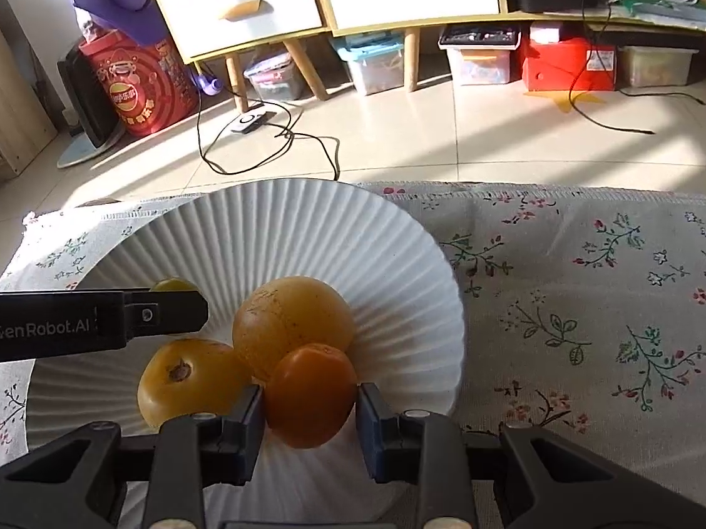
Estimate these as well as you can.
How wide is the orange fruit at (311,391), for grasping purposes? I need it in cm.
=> 2.5
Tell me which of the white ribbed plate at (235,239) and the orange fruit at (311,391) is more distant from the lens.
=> white ribbed plate
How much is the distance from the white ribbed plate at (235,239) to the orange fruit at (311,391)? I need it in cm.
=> 14.3
